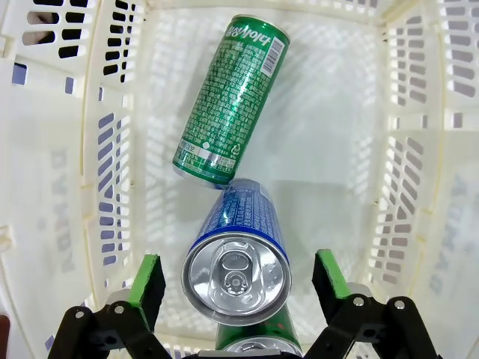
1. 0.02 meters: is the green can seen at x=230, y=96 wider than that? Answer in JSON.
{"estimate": true}
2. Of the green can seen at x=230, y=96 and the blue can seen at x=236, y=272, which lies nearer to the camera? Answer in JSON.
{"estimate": "blue can"}
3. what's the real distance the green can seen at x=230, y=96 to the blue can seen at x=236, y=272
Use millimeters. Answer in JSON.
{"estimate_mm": 122}
